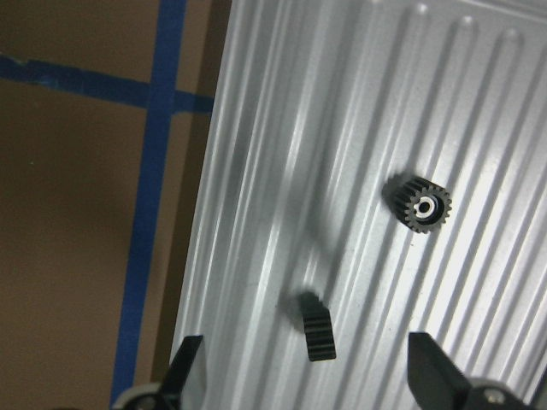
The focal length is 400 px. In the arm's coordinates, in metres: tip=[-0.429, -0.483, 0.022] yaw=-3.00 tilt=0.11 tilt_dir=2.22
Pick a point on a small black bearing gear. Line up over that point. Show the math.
Small black bearing gear: pixel (422, 202)
Going straight down, the gripper lands at: (300, 328)
Offset right in the image ≈ 0.052 m
Offset up in the image ≈ 0.055 m
Image right, in the arm's axes = (cos(yaw), sin(yaw)) = (cos(-3.00), sin(-3.00)) = (-0.990, -0.141)
Image up, in the arm's axes = (-sin(yaw), cos(yaw)) = (0.141, -0.990)
Move = offset right × image right + offset up × image up = 0.052 × (-0.990, -0.141) + 0.055 × (0.141, -0.990) = (-0.044, -0.062) m
Goal = tip + move = (-0.429, -0.483) + (-0.044, -0.062) = (-0.473, -0.545) m
Length of the move = √((-0.044)² + (-0.062)²) = 0.076 m
Lined up already (within 0.02 m)? 0.076 ≥ 0.02, so no
